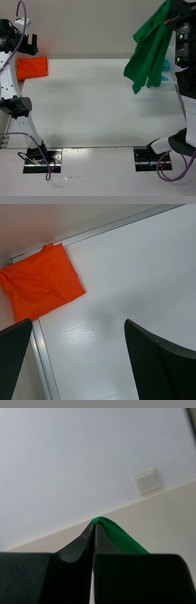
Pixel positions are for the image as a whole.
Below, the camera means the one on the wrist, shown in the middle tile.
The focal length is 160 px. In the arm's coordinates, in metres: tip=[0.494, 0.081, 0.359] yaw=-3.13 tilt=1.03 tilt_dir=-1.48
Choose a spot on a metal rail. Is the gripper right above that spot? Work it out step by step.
Metal rail: pixel (44, 363)
Spot straight below the gripper: (96, 324)
Offset right in the image ~ -0.162 m
Offset up in the image ~ -0.120 m
Image right, in the arm's axes = (cos(yaw), sin(yaw)) = (cos(-3.13), sin(-3.13)) = (-1.000, -0.012)
Image up, in the arm's axes = (-sin(yaw), cos(yaw)) = (0.012, -1.000)
Move = offset right * image right + offset up * image up = -0.162 * (-1.000, -0.012) + (-0.120) * (0.012, -1.000) = (0.161, 0.122) m
Target = tip + move = (0.494, 0.081) + (0.161, 0.122) = (0.655, 0.203) m
Distance to move = sqrt(0.161**2 + 0.122**2) = 0.202 m
Lined up (within 0.02 m)? 0.202 >= 0.02, so no
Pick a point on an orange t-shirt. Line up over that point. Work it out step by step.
Orange t-shirt: pixel (40, 283)
Spot straight below the gripper: (96, 324)
Offset right in the image ~ -0.166 m
Offset up in the image ~ 0.121 m
Image right, in the arm's axes = (cos(yaw), sin(yaw)) = (cos(-3.13), sin(-3.13)) = (-1.000, -0.012)
Image up, in the arm's axes = (-sin(yaw), cos(yaw)) = (0.012, -1.000)
Move = offset right * image right + offset up * image up = -0.166 * (-1.000, -0.012) + 0.121 * (0.012, -1.000) = (0.167, -0.119) m
Target = tip + move = (0.494, 0.081) + (0.167, -0.119) = (0.661, -0.038) m
Distance to move = sqrt(0.167**2 + (-0.119)**2) = 0.205 m
Lined up before the move (within 0.02 m)? 0.205 >= 0.02, so no
